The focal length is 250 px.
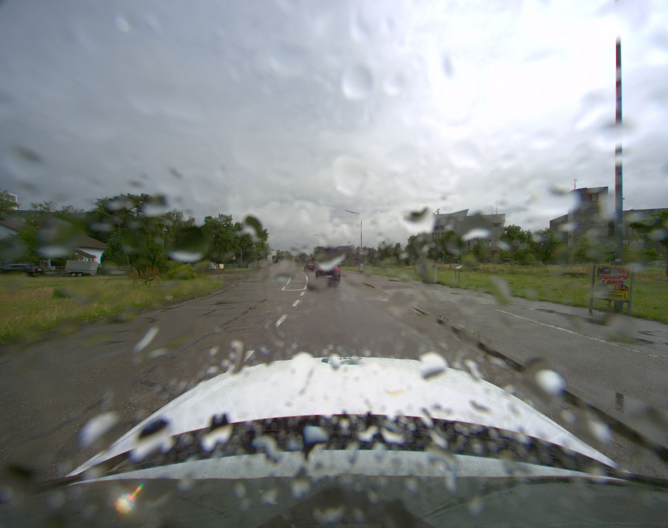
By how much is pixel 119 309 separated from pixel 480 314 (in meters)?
10.7

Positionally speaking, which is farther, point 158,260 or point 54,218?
point 54,218

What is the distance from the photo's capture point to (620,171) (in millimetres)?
6395

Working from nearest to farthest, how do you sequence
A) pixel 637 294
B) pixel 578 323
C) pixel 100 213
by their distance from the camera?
pixel 578 323 < pixel 637 294 < pixel 100 213

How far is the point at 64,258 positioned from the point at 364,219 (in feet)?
146

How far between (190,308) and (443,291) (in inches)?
412

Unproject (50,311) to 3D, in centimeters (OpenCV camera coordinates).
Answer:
(-792, 132, 688)

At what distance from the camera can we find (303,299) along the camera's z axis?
10.4m

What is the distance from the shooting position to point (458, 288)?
1268cm

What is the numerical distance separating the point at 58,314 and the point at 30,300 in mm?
3672

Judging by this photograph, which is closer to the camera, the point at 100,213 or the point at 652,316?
the point at 652,316

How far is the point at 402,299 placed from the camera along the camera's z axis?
31.5 feet

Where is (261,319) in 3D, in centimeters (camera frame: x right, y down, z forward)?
(-210, 153, 684)

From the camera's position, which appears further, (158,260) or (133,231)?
(133,231)

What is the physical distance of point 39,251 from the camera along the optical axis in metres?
34.7

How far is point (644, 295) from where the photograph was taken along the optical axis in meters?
9.24

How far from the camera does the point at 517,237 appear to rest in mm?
27175

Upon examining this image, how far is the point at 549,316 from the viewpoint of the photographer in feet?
19.6

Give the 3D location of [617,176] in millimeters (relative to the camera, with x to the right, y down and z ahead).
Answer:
(7091, -2166, 6365)

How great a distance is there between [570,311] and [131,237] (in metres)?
79.9

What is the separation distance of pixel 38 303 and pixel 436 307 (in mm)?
12007

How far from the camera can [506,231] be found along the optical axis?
28.0 meters

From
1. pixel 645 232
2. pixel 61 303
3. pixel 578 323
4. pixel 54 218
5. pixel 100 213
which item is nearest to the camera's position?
pixel 578 323
